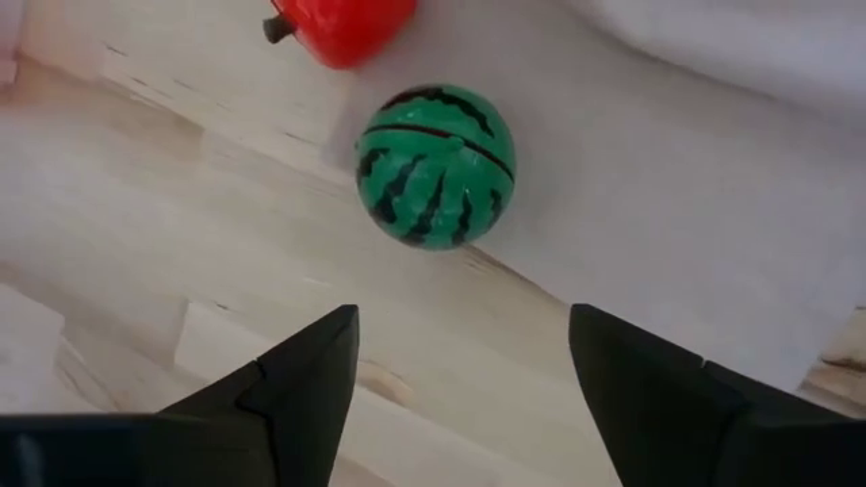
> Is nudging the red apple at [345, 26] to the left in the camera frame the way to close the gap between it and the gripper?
no
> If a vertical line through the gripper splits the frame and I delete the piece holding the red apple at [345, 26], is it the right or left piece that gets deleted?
left
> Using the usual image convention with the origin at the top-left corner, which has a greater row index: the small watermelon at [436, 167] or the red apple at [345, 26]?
the small watermelon
